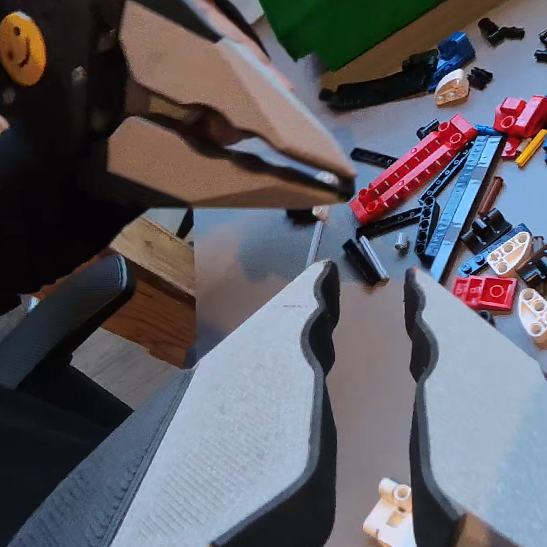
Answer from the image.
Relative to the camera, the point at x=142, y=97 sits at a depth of 23.1 cm.
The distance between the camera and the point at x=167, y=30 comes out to 19.8 cm.
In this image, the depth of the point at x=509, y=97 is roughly 29.0 cm.
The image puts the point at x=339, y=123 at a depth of 39.4 cm.
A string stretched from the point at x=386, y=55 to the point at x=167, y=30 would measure 25.3 cm.
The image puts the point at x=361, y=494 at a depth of 22.5 cm.
